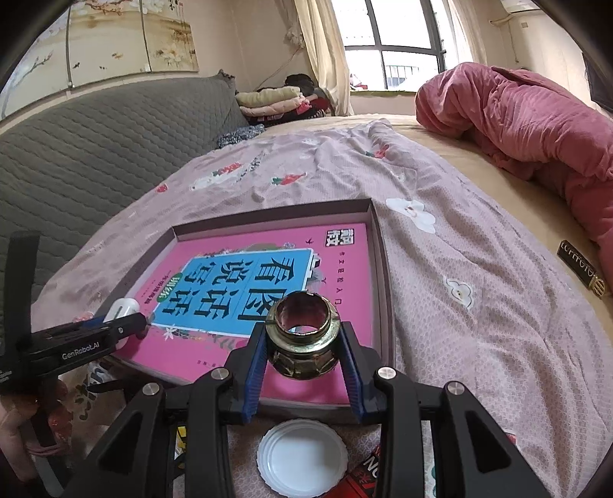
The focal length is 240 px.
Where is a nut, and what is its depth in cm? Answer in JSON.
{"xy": [303, 339], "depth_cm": 10.1}
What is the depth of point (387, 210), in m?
0.276
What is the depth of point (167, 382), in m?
0.121
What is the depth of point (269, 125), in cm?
158.2
